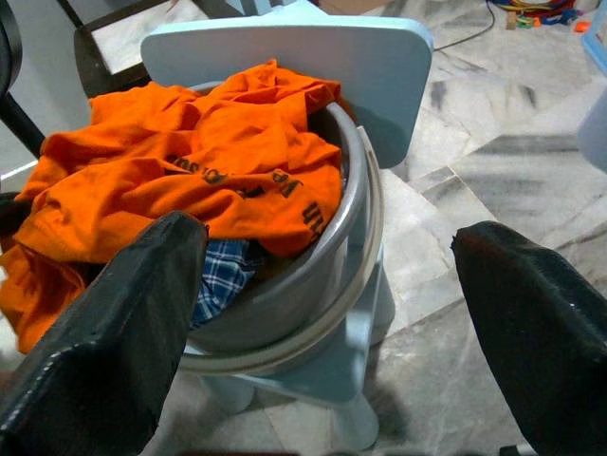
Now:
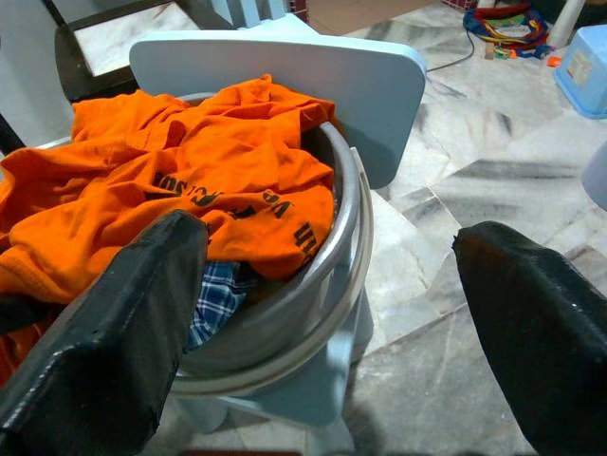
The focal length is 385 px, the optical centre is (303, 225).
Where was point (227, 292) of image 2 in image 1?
[236, 268]
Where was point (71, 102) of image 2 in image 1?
[89, 97]
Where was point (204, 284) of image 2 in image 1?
[214, 261]
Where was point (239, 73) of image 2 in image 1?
[246, 60]
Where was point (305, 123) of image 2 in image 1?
[311, 104]
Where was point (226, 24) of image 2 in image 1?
[237, 13]
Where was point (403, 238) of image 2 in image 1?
[423, 219]
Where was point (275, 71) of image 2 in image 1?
[281, 55]
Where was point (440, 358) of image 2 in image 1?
[464, 337]
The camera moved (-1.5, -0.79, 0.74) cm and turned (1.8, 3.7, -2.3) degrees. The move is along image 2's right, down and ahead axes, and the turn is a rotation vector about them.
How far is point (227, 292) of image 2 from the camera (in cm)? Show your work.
In image 1: (236, 268)
Lens distortion: small
Corrected for the turn = (236, 268) rotated by (-1.8, -3.7, 2.3) degrees = (208, 278)
Disparity in x = 208 − 227 = -19 px
Pixels from centre = 208 − 303 = -95 px
Depth = (focal length × move right − pixels from centre × move ahead) ÷ disparity = (385 × (-1.5) − (-95) × 0.74) ÷ (-19) = (-577.5 − (-70.3)) ÷ (-19) = -507.2 ÷ (-19) = 26.7 cm
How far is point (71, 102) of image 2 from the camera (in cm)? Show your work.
In image 1: (89, 97)
Lens distortion: small
Corrected for the turn = (89, 97) rotated by (-1.8, -3.7, 2.3) degrees = (63, 96)
Disparity in x = 63 − 71 = -8 px, too small to triangulate
Estimated depth ≈ 80.3 cm
